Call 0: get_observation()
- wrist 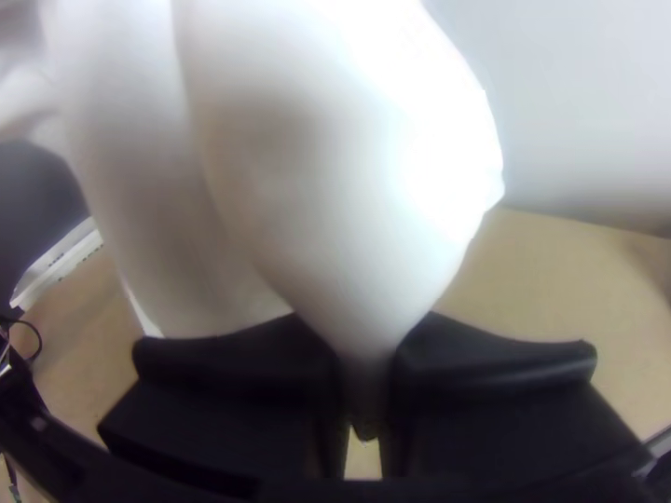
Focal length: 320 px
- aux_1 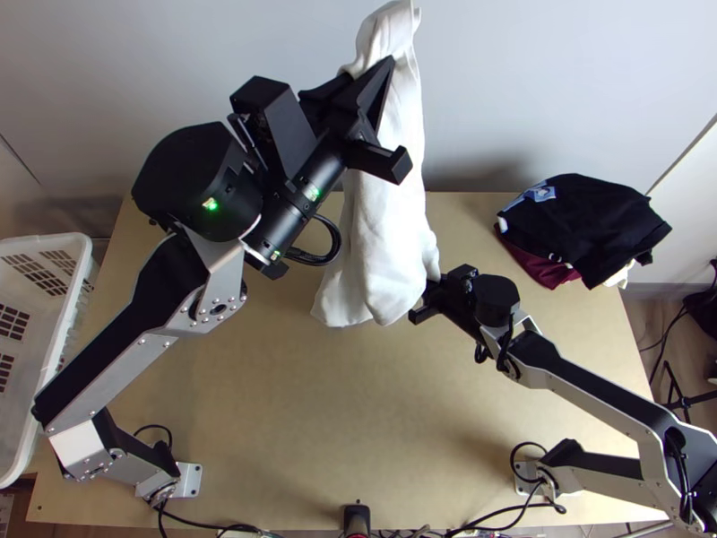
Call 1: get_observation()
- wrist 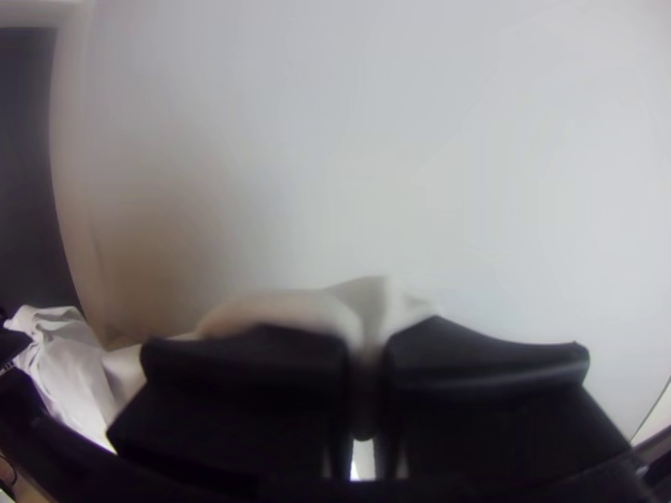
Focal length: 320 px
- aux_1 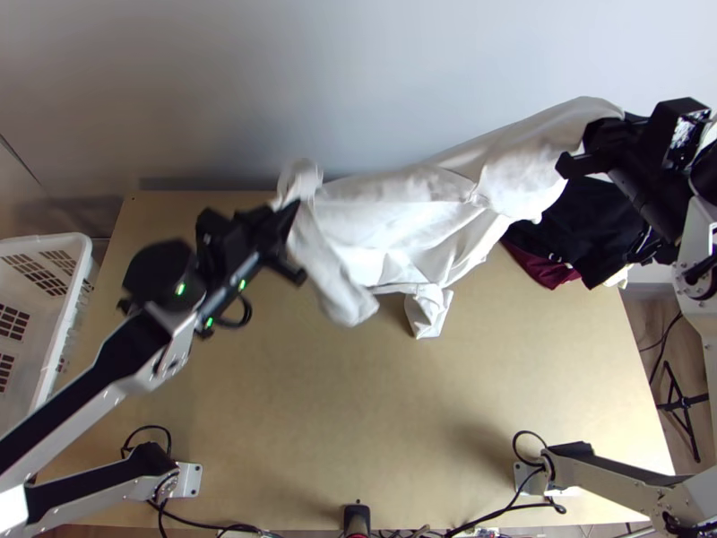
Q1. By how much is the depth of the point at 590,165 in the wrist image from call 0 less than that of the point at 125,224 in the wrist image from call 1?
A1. 44.2 cm.

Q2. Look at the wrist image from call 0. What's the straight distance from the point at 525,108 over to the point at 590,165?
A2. 14.1 cm.

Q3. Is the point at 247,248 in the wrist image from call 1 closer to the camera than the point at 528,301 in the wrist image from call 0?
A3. No.

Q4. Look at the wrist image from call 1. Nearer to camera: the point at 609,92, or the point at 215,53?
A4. The point at 609,92.

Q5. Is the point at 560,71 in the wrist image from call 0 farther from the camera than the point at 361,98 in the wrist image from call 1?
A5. No.

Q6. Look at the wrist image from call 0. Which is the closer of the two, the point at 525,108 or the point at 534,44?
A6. The point at 534,44.

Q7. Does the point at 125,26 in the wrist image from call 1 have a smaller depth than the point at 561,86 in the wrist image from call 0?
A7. No.

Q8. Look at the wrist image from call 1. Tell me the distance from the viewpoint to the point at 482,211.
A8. 45.8 cm.

